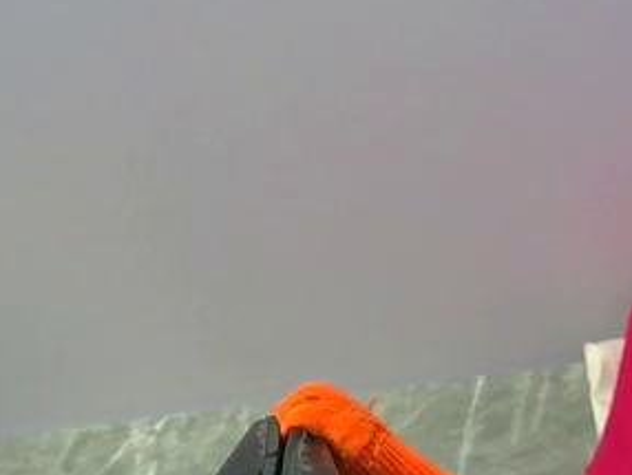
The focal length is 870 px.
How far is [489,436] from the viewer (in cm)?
78.4

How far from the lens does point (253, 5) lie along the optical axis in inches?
24.62

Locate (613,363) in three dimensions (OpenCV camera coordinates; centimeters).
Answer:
(26.0, 11.1, 75.2)

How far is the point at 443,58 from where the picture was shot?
2.106 ft

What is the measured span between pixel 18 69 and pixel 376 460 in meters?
0.599

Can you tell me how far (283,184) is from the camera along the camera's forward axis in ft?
2.356

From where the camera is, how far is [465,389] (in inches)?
32.81

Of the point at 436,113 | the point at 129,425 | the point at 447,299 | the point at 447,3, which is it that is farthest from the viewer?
the point at 129,425

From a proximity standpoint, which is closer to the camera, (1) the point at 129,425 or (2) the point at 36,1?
(2) the point at 36,1

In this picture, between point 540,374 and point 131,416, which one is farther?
point 131,416

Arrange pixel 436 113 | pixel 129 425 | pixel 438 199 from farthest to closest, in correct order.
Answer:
pixel 129 425 > pixel 438 199 > pixel 436 113

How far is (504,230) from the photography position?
2.416ft

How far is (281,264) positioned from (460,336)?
7.33 inches

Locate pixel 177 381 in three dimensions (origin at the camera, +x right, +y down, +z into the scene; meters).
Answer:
(-0.140, 0.146, 0.870)

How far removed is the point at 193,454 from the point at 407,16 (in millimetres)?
470

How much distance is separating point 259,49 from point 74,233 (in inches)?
9.53

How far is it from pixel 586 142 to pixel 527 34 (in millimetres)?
105

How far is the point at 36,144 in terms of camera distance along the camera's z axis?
2.312 feet

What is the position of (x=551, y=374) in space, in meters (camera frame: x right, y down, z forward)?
(0.226, 0.132, 0.824)

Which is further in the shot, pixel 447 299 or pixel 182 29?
pixel 447 299

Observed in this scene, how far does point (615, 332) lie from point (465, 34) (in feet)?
1.106

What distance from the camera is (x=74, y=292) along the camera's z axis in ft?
2.634

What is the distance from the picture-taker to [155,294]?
2.625ft
